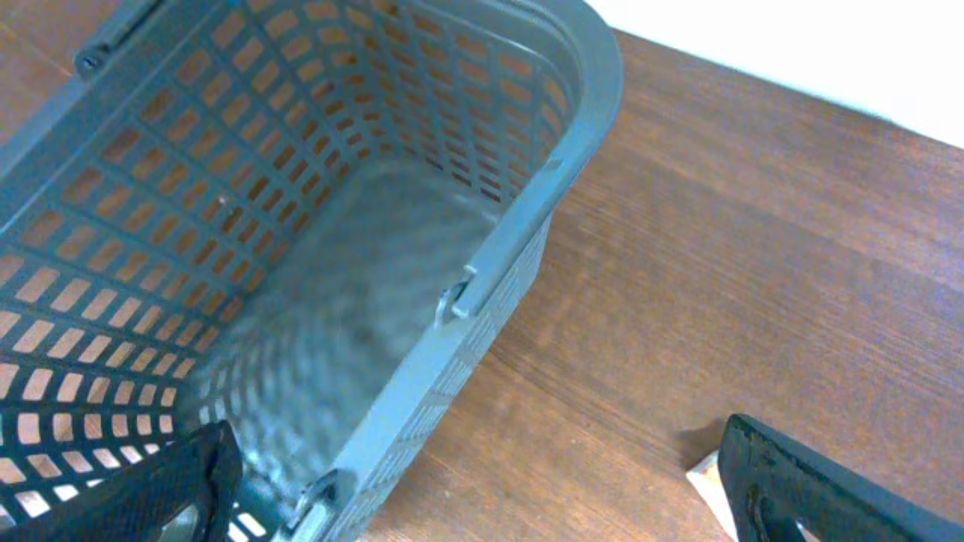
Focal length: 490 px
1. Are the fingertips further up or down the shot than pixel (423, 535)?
up
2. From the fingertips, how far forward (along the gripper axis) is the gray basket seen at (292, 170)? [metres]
0.39 metres
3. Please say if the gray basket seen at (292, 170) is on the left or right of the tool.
left
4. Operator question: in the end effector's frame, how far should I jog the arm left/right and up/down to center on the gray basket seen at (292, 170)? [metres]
left 0.18 metres, then down 0.04 metres
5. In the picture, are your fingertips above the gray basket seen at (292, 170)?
no
